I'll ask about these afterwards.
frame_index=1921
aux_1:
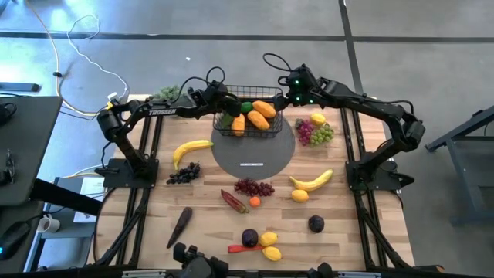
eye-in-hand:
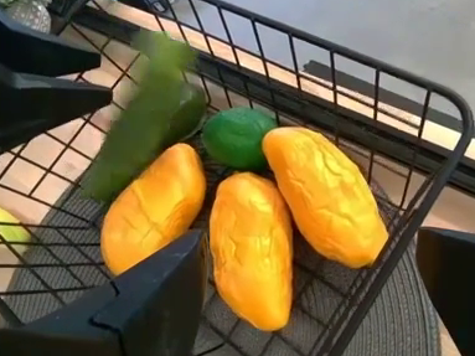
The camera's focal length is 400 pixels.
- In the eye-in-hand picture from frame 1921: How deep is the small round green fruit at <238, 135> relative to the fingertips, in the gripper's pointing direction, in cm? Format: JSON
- {"result_cm": 20.6}
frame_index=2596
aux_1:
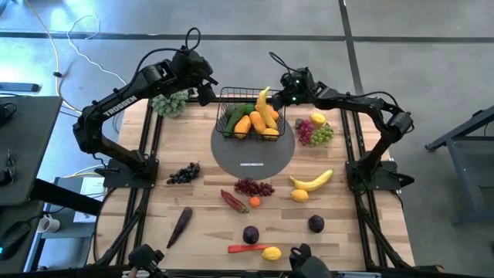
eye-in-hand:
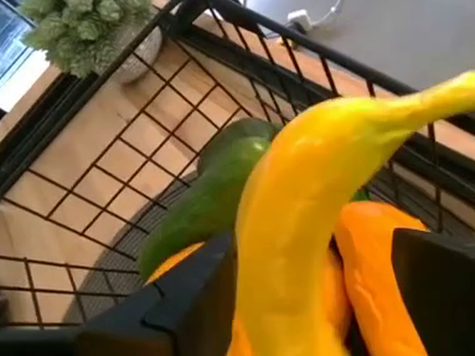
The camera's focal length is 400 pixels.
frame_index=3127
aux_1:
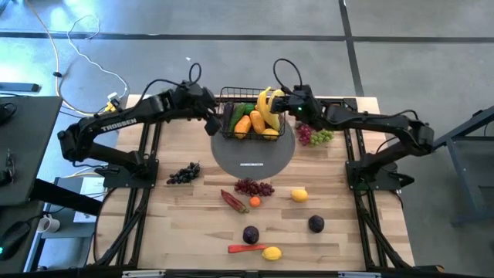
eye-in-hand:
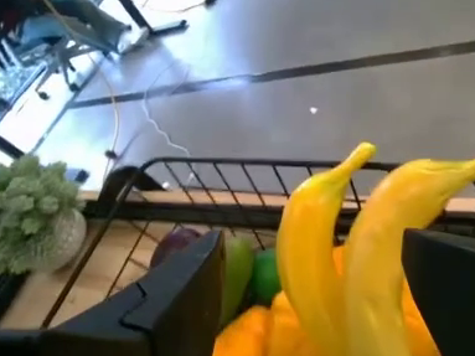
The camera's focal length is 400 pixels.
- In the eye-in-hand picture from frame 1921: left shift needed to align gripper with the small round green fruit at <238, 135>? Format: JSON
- {"result": true}
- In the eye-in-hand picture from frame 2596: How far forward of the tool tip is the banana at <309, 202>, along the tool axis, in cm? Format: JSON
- {"result_cm": 2.4}
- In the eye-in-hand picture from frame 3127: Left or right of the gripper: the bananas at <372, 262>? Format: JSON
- {"result": "right"}
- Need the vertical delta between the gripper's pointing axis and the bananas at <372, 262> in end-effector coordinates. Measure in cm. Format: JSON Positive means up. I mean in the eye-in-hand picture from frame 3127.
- {"up_cm": -5.9}
